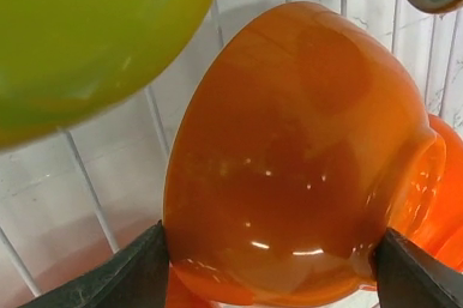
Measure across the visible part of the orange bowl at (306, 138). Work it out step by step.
Actual size: about 9.9 cm
Edges: (212, 299), (381, 46)
Size in pixels = sqrt((381 - 212)^2 + (299 - 46)^2) = 304 px
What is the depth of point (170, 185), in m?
0.139
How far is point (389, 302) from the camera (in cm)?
13.0
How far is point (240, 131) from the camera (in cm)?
13.4
